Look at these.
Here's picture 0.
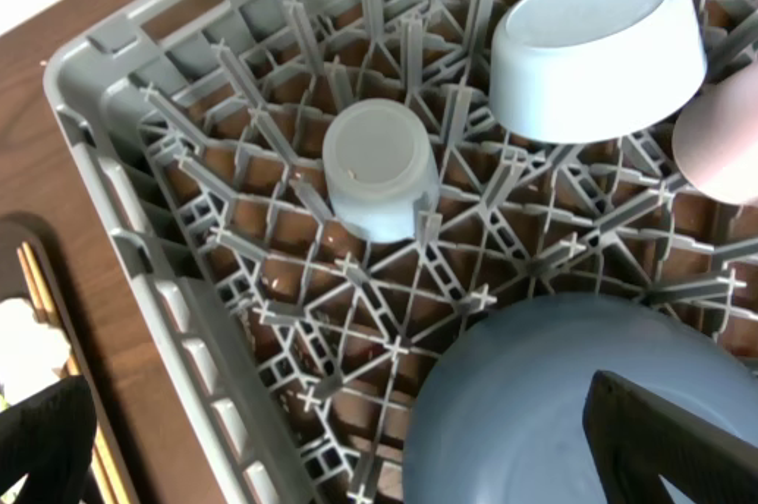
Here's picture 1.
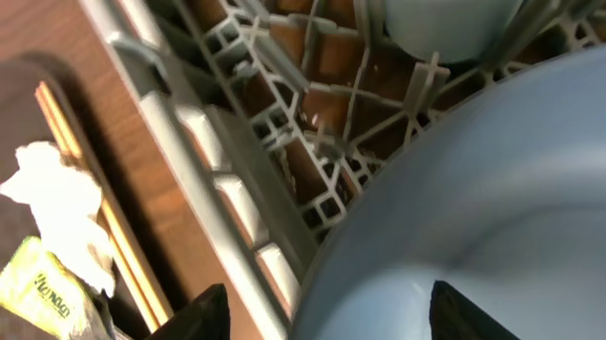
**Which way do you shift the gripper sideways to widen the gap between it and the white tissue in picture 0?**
Right

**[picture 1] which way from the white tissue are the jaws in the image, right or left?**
Right

